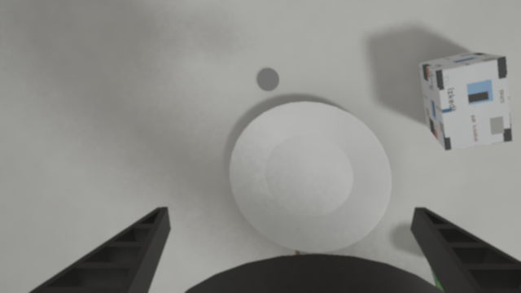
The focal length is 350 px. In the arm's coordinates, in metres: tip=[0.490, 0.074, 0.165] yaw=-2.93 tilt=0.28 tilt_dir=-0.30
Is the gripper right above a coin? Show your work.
Coin: at (268, 79)
Spot straight below the gripper: (329, 113)
Error right in the image ≈ -0.065 m
Error up in the image ≈ 0.029 m
Image right, in the arm's axes = (cos(yaw), sin(yaw)) = (cos(-2.93), sin(-2.93)) = (-0.978, -0.210)
Image up, in the arm's axes = (-sin(yaw), cos(yaw)) = (0.210, -0.978)
Move = error right × image right + error up × image up = -0.065 × (-0.978, -0.210) + 0.029 × (0.210, -0.978) = (0.070, -0.015) m
New position = tip + move = (0.490, 0.074) + (0.070, -0.015) = (0.560, 0.059) m
Length of the move = √(0.070² + (-0.015)²) = 0.072 m
Lined up (within 0.02 m)? 0.072 ≥ 0.02, so no
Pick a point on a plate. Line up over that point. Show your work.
Plate: at (310, 177)
Spot straight below the gripper: (329, 113)
Error right in the image ≈ -0.017 m
Error up in the image ≈ -0.073 m
Image right, in the arm's axes = (cos(yaw), sin(yaw)) = (cos(-2.93), sin(-2.93)) = (-0.978, -0.210)
Image up, in the arm's axes = (-sin(yaw), cos(yaw)) = (0.210, -0.978)
Move = error right × image right + error up × image up = -0.017 × (-0.978, -0.210) + (-0.073) × (0.210, -0.978) = (0.001, 0.075) m
New position = tip + move = (0.490, 0.074) + (0.001, 0.075) = (0.491, 0.149) m
Length of the move = √(0.001² + 0.075²) = 0.075 m
Already lined up (within 0.02 m)? 0.075 ≥ 0.02, so no
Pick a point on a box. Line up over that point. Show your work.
Box: at (466, 99)
Spot straight below the gripper: (329, 113)
Error right in the image ≈ 0.100 m
Error up in the image ≈ 0.029 m
Image right, in the arm's axes = (cos(yaw), sin(yaw)) = (cos(-2.93), sin(-2.93)) = (-0.978, -0.210)
Image up, in the arm's axes = (-sin(yaw), cos(yaw)) = (0.210, -0.978)
Move = error right × image right + error up × image up = 0.100 × (-0.978, -0.210) + 0.029 × (0.210, -0.978) = (-0.092, -0.049) m
New position = tip + move = (0.490, 0.074) + (-0.092, -0.049) = (0.398, 0.025) m
Length of the move = √((-0.092)² + (-0.049)²) = 0.104 m
Already lined up (within 0.02 m)? 0.104 ≥ 0.02, so no
